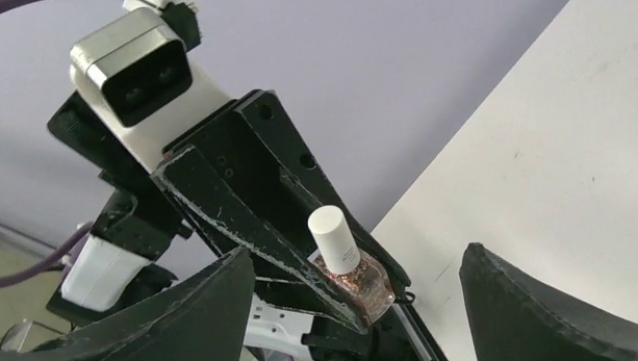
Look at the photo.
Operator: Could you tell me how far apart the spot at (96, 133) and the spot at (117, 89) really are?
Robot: 10.0 cm
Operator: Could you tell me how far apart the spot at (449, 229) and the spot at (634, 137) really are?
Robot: 26.4 cm
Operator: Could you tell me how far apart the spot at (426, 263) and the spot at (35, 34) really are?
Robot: 60.2 cm
